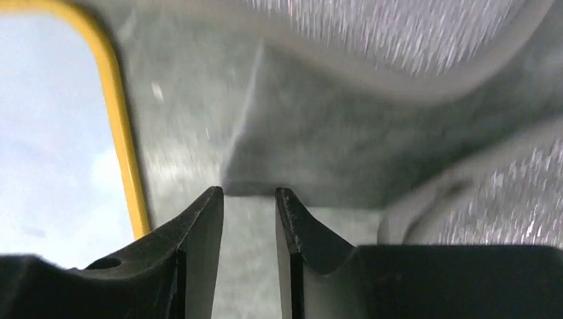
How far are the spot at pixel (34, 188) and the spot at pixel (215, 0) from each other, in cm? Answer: 12.1 cm
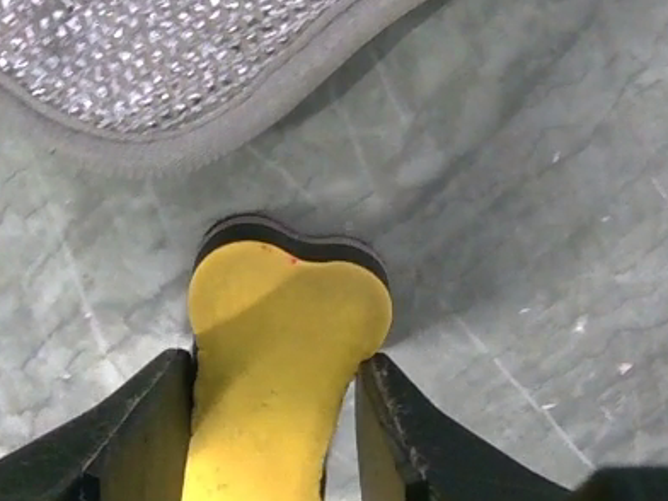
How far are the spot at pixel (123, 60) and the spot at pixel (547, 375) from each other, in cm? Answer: 10.8 cm
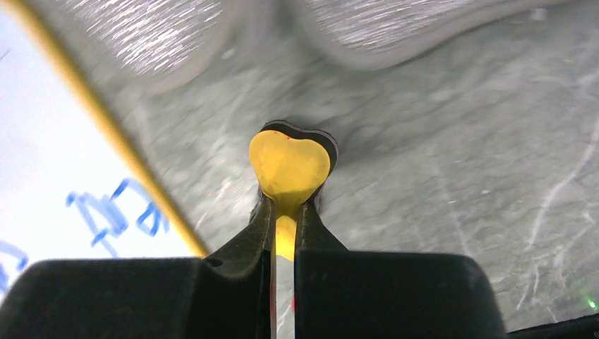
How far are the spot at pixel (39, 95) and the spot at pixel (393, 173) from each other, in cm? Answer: 18.3 cm
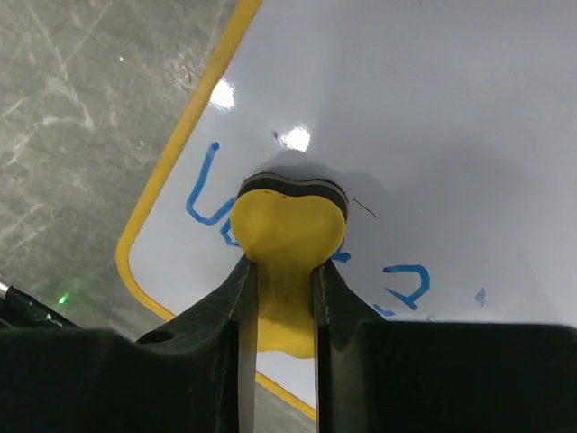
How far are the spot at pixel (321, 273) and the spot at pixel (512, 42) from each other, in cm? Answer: 8.5 cm
